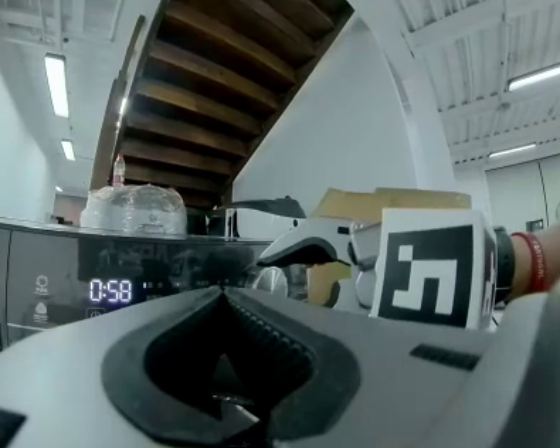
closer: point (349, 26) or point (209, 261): point (209, 261)
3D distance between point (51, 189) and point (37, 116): 1.6 meters
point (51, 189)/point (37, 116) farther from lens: point (51, 189)
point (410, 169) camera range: 1.2 meters
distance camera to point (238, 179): 2.2 meters
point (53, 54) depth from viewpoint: 0.8 meters
